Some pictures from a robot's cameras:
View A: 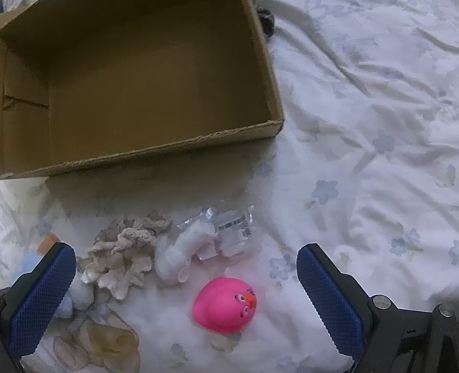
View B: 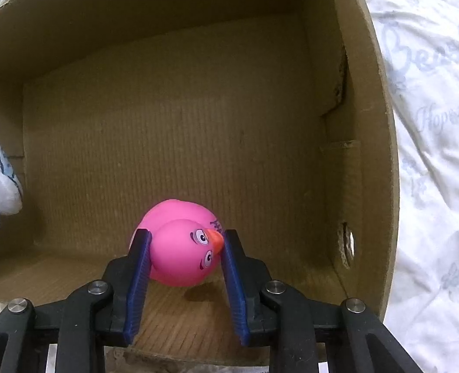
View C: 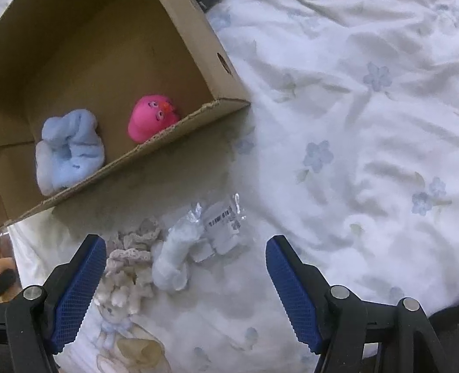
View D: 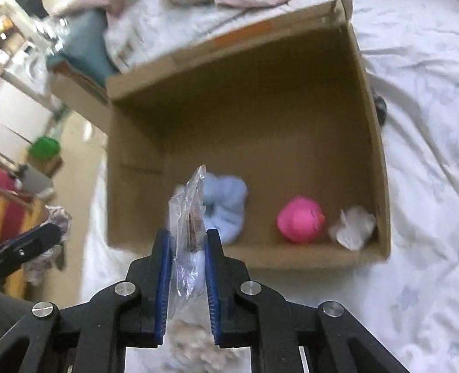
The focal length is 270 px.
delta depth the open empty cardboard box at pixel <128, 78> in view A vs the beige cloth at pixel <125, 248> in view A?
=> 8.4 cm
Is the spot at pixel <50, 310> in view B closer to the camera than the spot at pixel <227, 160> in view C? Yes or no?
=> yes
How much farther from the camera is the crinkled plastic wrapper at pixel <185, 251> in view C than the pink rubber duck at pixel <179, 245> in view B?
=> 6.8 cm
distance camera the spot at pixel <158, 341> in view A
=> 20.3 cm
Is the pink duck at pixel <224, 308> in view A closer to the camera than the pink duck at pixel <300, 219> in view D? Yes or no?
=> yes
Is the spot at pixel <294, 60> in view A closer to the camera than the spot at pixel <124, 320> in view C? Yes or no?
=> no
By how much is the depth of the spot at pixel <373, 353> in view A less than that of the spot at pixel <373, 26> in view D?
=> 28.2 cm
